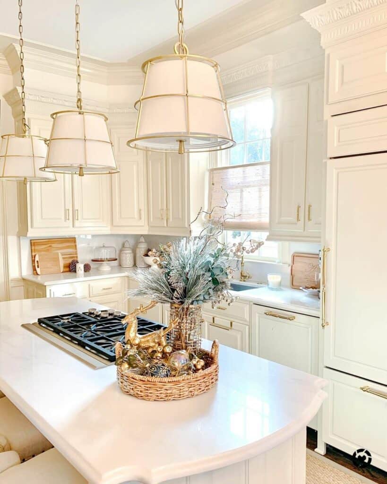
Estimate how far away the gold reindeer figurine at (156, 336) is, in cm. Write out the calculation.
Endpoints: (122, 320), (179, 320)
Physical size ≈ 19.8 cm
Size in pixels = 179 - 122 = 57 px
Focal length ≈ 400 px
Depth = focal length × physical size / size in pixels = 400 × 19.8 / 57 = 138.9 cm
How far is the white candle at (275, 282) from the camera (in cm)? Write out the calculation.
Endpoints: (273, 274), (273, 289)
Physical size ≈ 12.0 cm
Size in pixels = 289 - 274 = 15 px
Depth = focal length × physical size / size in pixels = 400 × 12.0 / 15 = 320.0 cm
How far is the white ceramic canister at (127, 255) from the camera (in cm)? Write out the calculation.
Endpoints: (126, 240), (126, 267)
Physical size ≈ 31.5 cm
Size in pixels = 267 - 240 = 27 px
Depth = focal length × physical size / size in pixels = 400 × 31.5 / 27 = 466.7 cm
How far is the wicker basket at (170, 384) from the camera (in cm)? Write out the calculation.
Endpoints: (120, 389), (219, 364)
Physical size ≈ 32.9 cm
Size in pixels = √((219 - 120)² + (389 - 364)²) = 102 px
Depth = focal length × physical size / size in pixels = 400 × 32.9 / 102 = 129.0 cm
